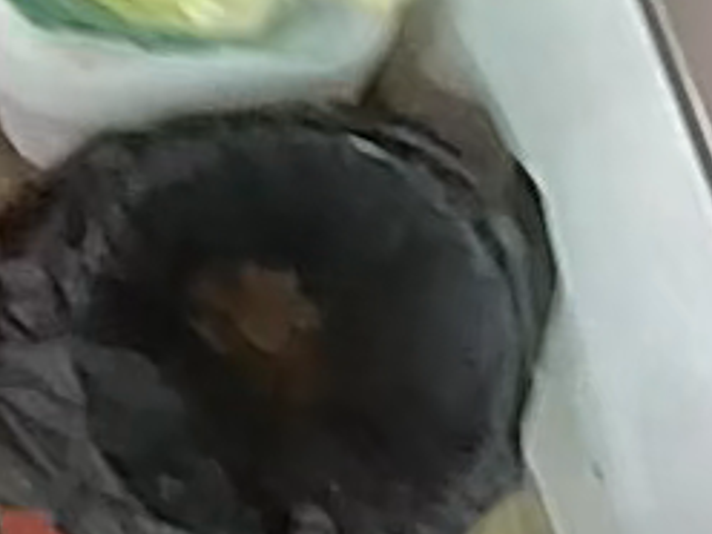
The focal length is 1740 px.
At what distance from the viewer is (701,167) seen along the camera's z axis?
890mm

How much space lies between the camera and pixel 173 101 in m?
1.239

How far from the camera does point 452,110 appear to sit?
1414 millimetres

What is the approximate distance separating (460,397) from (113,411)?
0.780ft

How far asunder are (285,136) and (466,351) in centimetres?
20.0

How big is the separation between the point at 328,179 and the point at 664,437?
0.972 feet

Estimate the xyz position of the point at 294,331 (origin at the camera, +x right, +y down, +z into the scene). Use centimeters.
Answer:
(-5.5, 5.8, 154.7)

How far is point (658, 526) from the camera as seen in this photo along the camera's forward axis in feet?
4.004

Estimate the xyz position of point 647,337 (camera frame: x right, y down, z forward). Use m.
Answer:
(0.189, 0.046, 1.117)

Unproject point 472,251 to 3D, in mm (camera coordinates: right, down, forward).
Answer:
(81, -11, 1203)

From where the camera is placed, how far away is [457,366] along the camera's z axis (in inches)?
47.24

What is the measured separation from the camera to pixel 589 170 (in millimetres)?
1129

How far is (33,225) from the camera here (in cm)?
118.1

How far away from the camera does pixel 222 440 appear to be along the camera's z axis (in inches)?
53.02

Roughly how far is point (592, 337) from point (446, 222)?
5.14 inches

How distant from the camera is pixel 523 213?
4.038 ft
